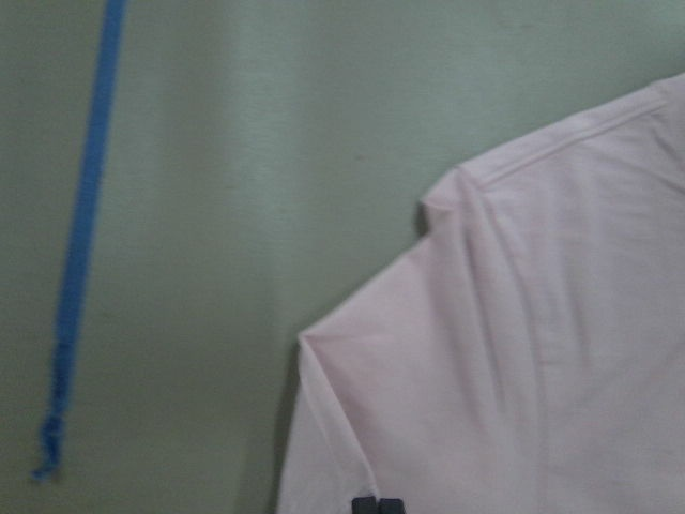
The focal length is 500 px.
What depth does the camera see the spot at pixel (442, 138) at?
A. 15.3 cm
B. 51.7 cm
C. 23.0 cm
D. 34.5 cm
C. 23.0 cm
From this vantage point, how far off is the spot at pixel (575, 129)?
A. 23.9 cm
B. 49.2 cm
A. 23.9 cm
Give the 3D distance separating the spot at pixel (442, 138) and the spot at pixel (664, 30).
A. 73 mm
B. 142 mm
B. 142 mm
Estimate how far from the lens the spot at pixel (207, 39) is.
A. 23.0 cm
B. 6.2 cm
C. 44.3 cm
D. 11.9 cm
A. 23.0 cm
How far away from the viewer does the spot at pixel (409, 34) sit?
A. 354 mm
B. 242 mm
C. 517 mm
B. 242 mm
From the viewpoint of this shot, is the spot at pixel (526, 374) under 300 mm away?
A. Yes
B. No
A. Yes
